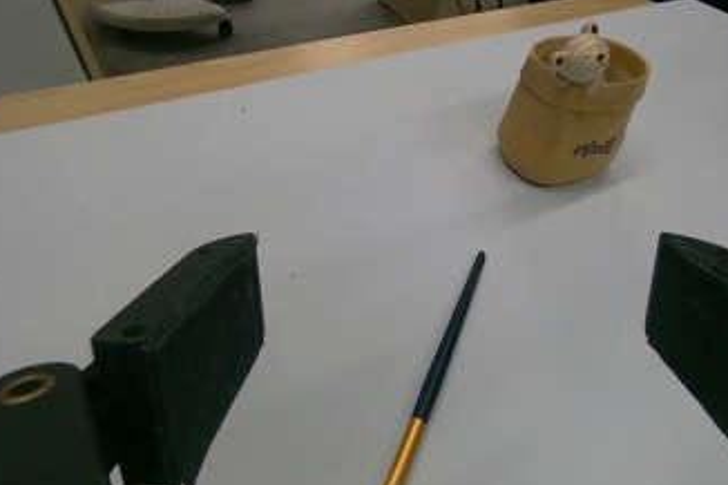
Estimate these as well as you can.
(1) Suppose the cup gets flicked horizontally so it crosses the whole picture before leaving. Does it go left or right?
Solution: left
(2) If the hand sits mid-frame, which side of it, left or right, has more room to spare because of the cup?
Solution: left
